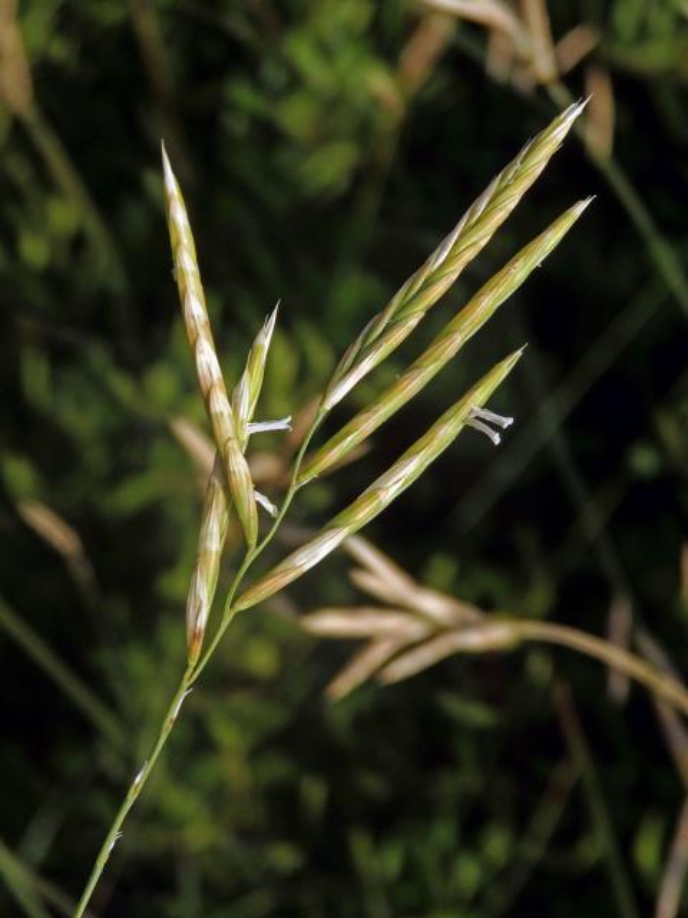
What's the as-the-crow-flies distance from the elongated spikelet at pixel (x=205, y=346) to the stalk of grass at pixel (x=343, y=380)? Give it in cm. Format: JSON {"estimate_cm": 1.1}
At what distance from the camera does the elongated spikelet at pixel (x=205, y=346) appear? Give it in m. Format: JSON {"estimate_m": 0.143}
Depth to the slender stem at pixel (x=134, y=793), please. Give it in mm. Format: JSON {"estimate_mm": 134}
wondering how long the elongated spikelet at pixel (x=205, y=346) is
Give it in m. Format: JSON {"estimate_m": 0.030}
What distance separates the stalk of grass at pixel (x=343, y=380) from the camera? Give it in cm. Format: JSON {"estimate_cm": 14.0}
